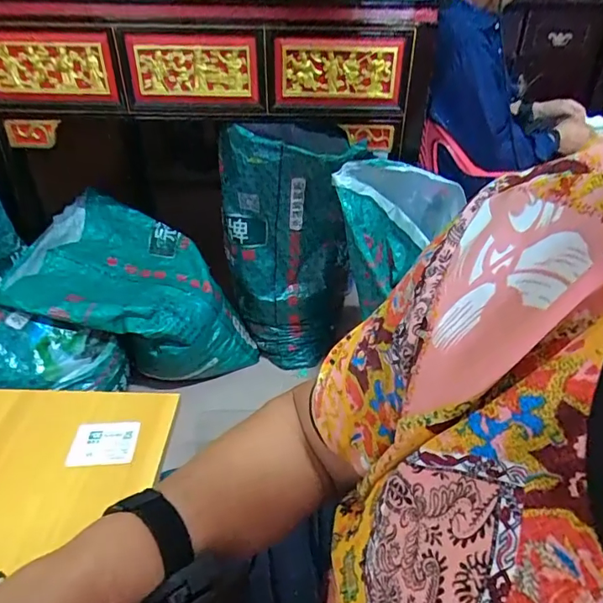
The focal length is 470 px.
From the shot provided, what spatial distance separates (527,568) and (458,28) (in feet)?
3.20

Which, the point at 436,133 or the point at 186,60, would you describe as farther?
the point at 436,133

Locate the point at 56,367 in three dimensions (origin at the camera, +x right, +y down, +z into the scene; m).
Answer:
(-0.505, 0.136, 0.975)

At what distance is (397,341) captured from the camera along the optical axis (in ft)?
0.91

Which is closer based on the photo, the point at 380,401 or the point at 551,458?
the point at 551,458

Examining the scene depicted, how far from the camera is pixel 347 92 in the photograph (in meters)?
0.93

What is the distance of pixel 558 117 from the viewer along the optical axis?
119.6cm

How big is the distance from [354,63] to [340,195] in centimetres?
24.1

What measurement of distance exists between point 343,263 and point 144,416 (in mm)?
828

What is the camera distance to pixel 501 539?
0.19 meters

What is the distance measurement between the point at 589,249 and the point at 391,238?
84.9 centimetres

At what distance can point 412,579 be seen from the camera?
0.21 metres

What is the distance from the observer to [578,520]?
0.567 feet

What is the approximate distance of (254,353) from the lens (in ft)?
4.19

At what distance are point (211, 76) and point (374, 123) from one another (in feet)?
1.10

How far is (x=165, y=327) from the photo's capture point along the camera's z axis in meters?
1.04

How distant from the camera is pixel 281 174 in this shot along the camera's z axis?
973 mm

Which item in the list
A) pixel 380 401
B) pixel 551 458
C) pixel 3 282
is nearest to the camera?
pixel 551 458

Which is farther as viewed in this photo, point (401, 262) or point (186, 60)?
point (401, 262)

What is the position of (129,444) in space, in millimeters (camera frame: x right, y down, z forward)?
(-166, 139, 458)

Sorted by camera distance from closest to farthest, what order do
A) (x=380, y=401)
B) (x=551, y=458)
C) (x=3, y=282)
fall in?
(x=551, y=458)
(x=380, y=401)
(x=3, y=282)

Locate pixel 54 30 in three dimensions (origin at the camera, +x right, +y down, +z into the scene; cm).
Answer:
(-43.5, -47.7, 83.2)

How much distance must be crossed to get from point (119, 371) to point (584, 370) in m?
1.02
